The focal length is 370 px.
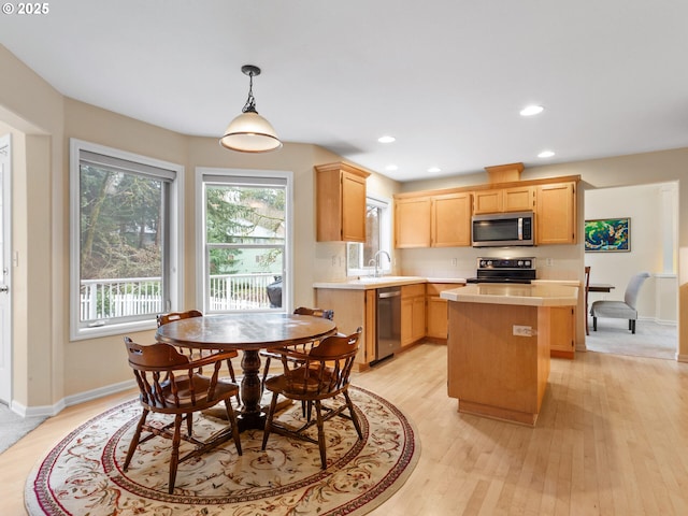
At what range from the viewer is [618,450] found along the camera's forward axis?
2.27m

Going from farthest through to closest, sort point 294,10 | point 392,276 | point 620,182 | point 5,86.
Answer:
point 392,276, point 620,182, point 5,86, point 294,10

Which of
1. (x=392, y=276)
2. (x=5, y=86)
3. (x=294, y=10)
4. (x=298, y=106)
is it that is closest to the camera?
(x=294, y=10)

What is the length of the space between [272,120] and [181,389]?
2490mm

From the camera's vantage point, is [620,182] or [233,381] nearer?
[233,381]

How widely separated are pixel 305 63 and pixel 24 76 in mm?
1902

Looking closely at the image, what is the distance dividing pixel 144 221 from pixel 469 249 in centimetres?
432

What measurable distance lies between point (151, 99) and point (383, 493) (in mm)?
3261

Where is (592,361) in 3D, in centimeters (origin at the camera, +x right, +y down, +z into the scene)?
(286, 119, 427)

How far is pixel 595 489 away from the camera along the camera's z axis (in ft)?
6.17

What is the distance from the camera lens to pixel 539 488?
6.22 ft

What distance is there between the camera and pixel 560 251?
493 centimetres

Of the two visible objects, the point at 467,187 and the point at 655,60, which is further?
the point at 467,187

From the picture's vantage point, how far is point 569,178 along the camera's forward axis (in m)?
4.66

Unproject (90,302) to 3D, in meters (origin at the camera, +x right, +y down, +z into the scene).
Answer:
(-2.25, 0.40, 3.30)

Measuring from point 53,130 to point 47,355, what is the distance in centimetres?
172

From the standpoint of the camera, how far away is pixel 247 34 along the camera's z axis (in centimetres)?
217

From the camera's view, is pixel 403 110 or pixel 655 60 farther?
pixel 403 110

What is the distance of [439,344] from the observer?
522 cm

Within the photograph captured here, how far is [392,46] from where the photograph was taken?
7.54 ft

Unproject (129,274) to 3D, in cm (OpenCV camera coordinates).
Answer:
(-206, 16, 357)

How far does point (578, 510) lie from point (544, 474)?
0.94ft

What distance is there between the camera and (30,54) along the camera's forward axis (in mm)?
2375
